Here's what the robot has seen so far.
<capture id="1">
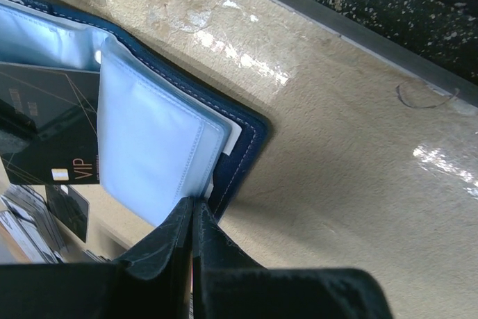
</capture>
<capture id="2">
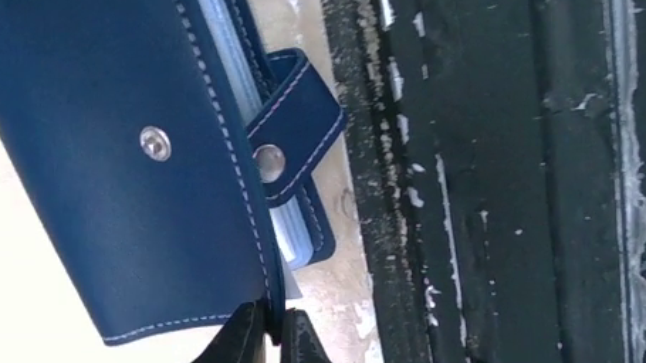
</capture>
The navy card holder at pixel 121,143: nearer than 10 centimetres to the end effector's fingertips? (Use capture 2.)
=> yes
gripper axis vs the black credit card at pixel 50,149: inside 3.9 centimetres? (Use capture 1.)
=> no
